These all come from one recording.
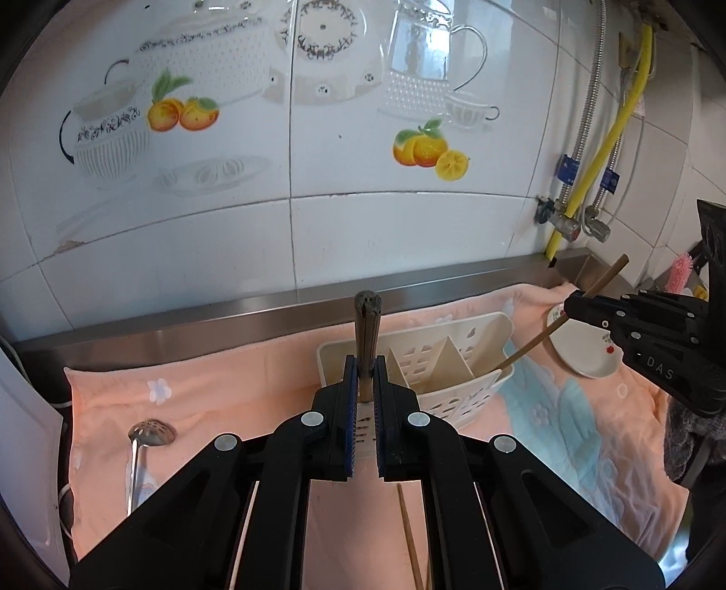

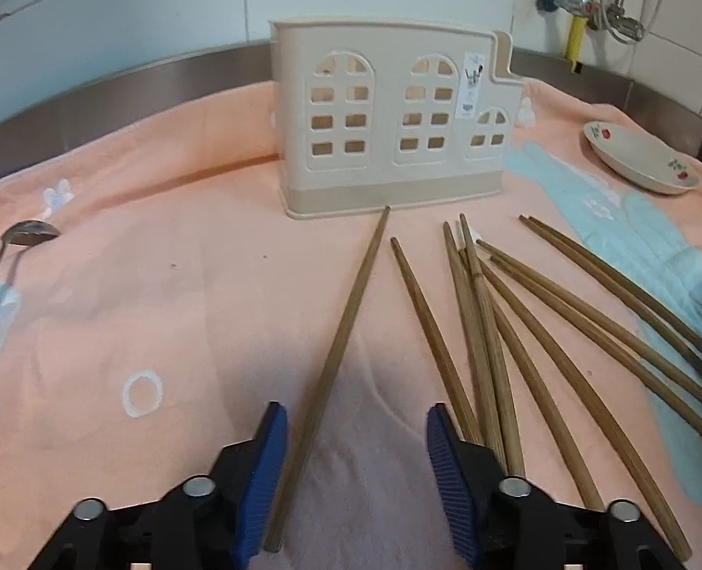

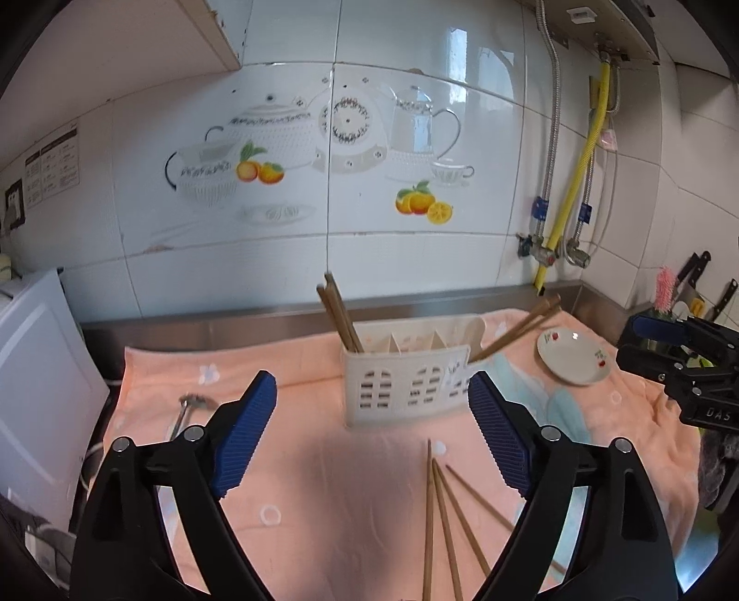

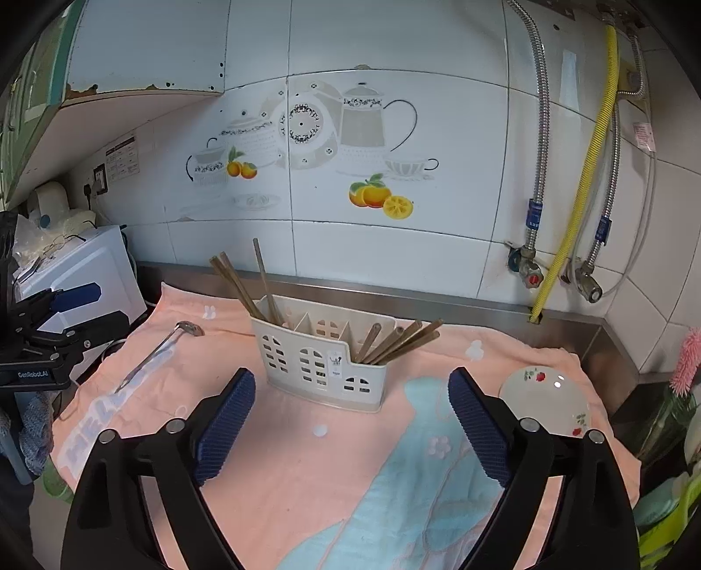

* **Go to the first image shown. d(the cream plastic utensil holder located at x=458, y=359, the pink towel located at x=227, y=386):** 10.4 inches.
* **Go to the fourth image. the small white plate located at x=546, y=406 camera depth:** 13.6 inches.
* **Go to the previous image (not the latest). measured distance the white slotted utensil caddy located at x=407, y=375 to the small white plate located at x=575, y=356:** 17.3 inches.
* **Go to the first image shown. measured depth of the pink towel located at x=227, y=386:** 11.5 inches.
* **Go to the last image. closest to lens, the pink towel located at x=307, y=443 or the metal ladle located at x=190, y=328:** The pink towel.
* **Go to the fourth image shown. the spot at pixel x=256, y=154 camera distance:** 15.1 inches.
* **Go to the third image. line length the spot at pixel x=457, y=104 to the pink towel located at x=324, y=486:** 21.8 inches.
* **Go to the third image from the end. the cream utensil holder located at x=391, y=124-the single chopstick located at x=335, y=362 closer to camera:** The single chopstick.
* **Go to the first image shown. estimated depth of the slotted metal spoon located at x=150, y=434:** 8.6 inches.
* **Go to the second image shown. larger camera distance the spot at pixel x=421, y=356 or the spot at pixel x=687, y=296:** The spot at pixel x=687, y=296.
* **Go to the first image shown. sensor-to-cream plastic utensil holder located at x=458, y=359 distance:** 10.2 inches.
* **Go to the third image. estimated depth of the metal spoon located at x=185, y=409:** 12.3 inches.
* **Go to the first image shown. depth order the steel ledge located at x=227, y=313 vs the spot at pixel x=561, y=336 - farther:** The spot at pixel x=561, y=336.
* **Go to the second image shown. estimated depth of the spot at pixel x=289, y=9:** 11.9 inches.
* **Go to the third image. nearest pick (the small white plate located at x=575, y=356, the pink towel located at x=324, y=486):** The pink towel.
